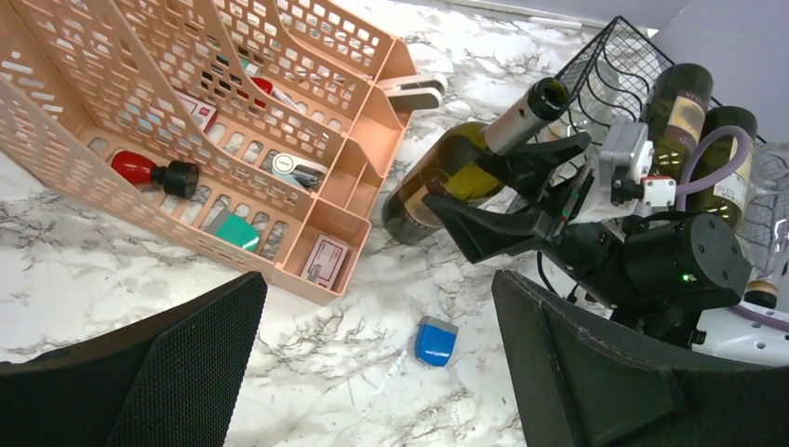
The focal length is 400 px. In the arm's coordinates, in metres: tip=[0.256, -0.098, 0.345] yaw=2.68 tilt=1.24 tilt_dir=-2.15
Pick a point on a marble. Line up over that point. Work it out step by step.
Marble: pixel (341, 390)
Where the gripper would land: (296, 343)
Error right in the image ≈ 0.053 m
Error up in the image ≈ -0.050 m
Image right, in the arm's axes = (cos(yaw), sin(yaw)) = (cos(2.68), sin(2.68)) = (-0.895, 0.445)
Image up, in the arm's axes = (-sin(yaw), cos(yaw)) = (-0.445, -0.895)
Move = error right × image right + error up × image up = 0.053 × (-0.895, 0.445) + (-0.050) × (-0.445, -0.895) = (-0.025, 0.068) m
Target = tip + move = (0.256, -0.098) + (-0.025, 0.068) = (0.231, -0.030) m
Distance to move = √((-0.025)² + 0.068²) = 0.072 m
Lined up before the move (within 0.02 m)? 0.072 ≥ 0.02, so no
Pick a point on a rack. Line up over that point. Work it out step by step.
Rack: pixel (100, 56)
Where the gripper would land: (296, 343)
Error right in the image ≈ -0.186 m
Error up in the image ≈ 0.209 m
Image right, in the arm's axes = (cos(yaw), sin(yaw)) = (cos(2.68), sin(2.68)) = (-0.895, 0.445)
Image up, in the arm's axes = (-sin(yaw), cos(yaw)) = (-0.445, -0.895)
Move = error right × image right + error up × image up = -0.186 × (-0.895, 0.445) + 0.209 × (-0.445, -0.895) = (0.073, -0.270) m
Target = tip + move = (0.256, -0.098) + (0.073, -0.270) = (0.329, -0.368) m
Distance to move = √(0.073² + (-0.270)²) = 0.280 m
Lined up before the move (within 0.02 m)? 0.280 ≥ 0.02, so no
